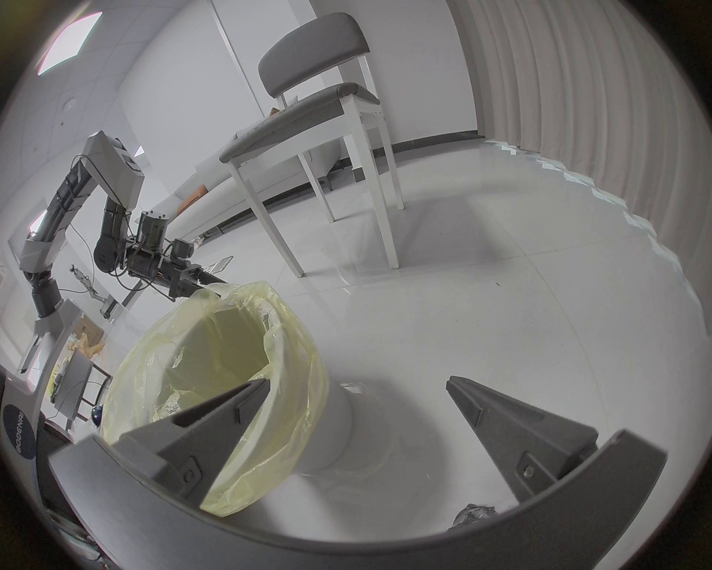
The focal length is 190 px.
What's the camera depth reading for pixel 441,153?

Approx. 1.254 m

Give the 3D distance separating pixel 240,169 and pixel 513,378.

Approx. 0.732 m

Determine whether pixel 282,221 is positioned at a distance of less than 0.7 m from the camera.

No

